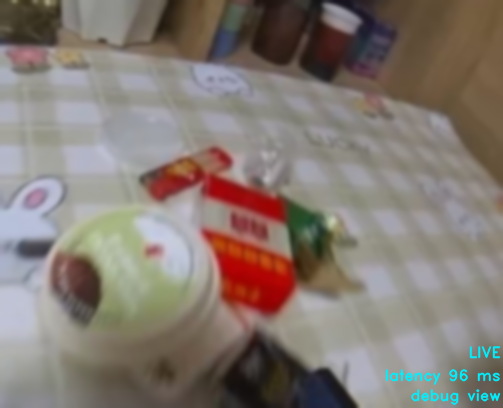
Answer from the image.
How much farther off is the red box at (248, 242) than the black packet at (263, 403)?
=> 5.6cm
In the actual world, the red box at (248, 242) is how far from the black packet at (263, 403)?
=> 9.1cm
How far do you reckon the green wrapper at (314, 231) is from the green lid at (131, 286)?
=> 14.6cm
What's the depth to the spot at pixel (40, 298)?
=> 20.9cm
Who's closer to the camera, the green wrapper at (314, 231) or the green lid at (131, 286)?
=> The green lid
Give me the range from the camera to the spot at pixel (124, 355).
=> 18.5cm
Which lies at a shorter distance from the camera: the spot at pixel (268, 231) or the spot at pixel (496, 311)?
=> The spot at pixel (268, 231)
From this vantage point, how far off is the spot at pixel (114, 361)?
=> 18.5cm
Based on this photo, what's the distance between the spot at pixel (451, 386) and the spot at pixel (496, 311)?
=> 14.3cm
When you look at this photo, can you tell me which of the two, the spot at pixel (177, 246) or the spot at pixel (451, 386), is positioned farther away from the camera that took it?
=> The spot at pixel (451, 386)
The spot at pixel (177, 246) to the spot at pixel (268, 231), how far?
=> 7.6cm
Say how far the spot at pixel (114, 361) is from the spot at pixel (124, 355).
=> 0.6cm
